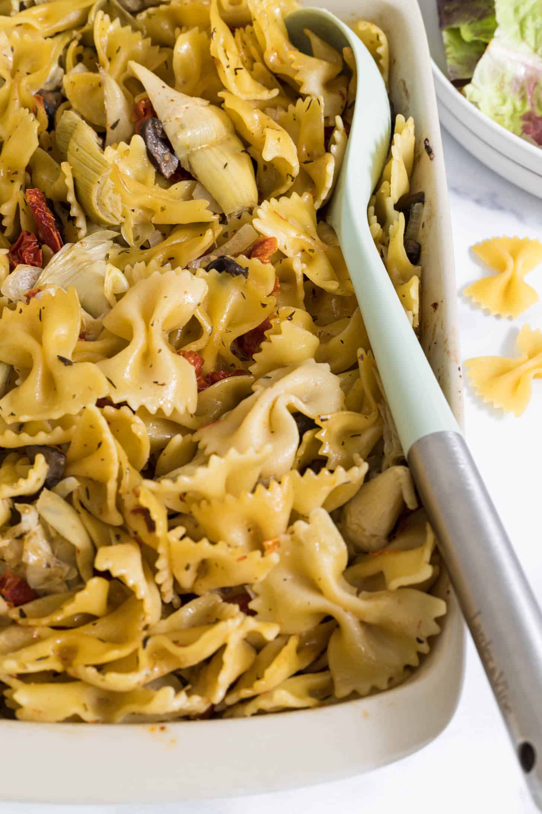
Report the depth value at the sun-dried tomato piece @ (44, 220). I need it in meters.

0.341 m

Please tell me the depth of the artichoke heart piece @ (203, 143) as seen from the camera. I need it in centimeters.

34.6 cm

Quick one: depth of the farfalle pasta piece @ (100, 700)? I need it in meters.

0.271 m

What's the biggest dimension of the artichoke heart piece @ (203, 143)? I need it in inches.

2.3 in

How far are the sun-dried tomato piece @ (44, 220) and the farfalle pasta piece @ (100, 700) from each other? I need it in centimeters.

14.9 cm

